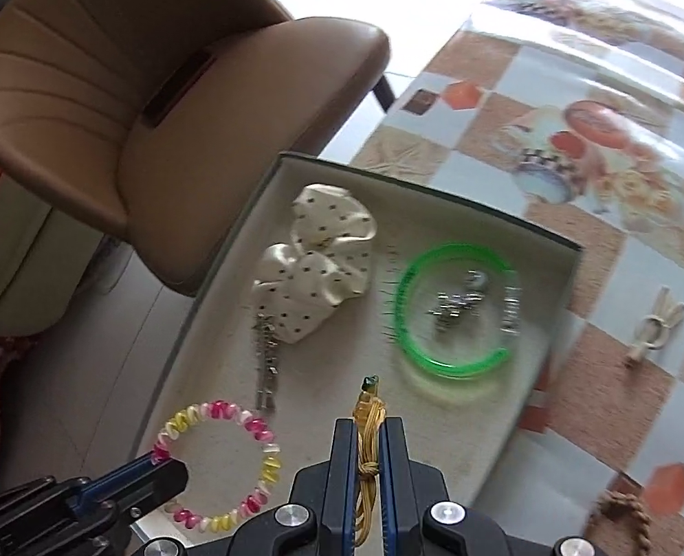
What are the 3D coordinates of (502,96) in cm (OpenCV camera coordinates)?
(11.9, -14.2, 28.6)

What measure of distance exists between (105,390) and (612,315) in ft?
4.417

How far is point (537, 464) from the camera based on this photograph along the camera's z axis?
0.200m

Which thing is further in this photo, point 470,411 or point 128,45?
point 128,45

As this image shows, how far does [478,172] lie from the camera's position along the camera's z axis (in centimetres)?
27.2

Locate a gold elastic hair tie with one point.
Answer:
[368, 462]

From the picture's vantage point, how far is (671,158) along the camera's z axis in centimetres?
22.0

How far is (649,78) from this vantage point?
0.794 ft

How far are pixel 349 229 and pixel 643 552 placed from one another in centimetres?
25.7

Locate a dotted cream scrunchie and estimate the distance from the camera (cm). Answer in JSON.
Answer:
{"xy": [317, 263], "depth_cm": 24.0}

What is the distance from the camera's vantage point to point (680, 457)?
0.165m

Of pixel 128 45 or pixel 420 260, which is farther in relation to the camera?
pixel 128 45

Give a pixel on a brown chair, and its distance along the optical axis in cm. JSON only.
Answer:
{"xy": [135, 84], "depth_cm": 71.4}

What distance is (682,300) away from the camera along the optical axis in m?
0.193

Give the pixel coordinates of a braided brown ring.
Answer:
[637,513]

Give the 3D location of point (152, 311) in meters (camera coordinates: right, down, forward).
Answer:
(-0.560, 0.088, 1.158)

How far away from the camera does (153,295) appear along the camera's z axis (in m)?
1.174

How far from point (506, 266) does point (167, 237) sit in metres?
0.474

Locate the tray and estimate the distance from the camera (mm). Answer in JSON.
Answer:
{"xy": [539, 283], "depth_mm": 227}

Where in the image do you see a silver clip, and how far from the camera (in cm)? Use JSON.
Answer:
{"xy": [266, 366], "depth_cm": 26.8}

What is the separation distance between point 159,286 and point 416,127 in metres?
1.060

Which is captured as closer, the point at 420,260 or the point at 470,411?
the point at 470,411

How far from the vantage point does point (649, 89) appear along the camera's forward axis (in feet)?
0.786
